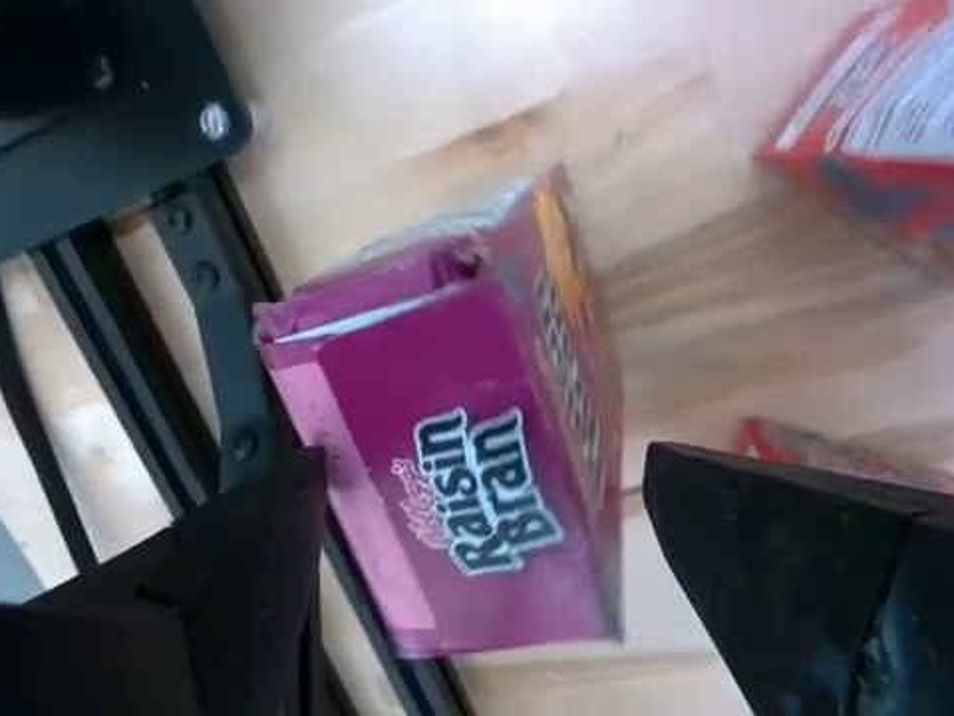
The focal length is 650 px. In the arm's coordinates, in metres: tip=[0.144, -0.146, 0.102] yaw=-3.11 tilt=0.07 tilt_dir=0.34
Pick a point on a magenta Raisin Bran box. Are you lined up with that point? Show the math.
Magenta Raisin Bran box: pixel (472, 430)
Where the gripper would land: (484, 476)
Offset right in the picture ~ -0.003 m
Offset up in the picture ~ 0.014 m
Picture right, in the arm's axes = (cos(yaw), sin(yaw)) = (cos(-3.11), sin(-3.11)) = (-1.000, -0.032)
Picture up, in the arm's axes = (-sin(yaw), cos(yaw)) = (0.032, -1.000)
Move = offset right * picture right + offset up * picture up = -0.003 * (-1.000, -0.032) + 0.014 * (0.032, -1.000) = (0.003, -0.014) m
New position = tip + move = (0.144, -0.146) + (0.003, -0.014) = (0.147, -0.160) m
Length of the move = sqrt(0.003**2 + (-0.014)**2) = 0.014 m
Lined up (within 0.02 m)? 0.014 < 0.02, so yes
